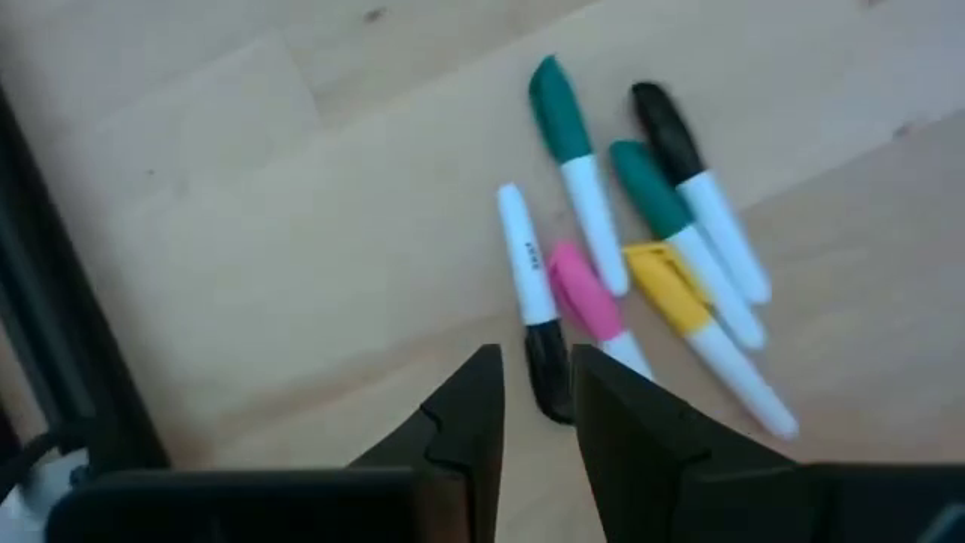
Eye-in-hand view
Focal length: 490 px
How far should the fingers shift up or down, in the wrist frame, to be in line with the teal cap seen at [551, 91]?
up by 2.3 inches
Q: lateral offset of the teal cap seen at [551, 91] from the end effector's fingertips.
right by 0.6 inches
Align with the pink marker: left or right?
right
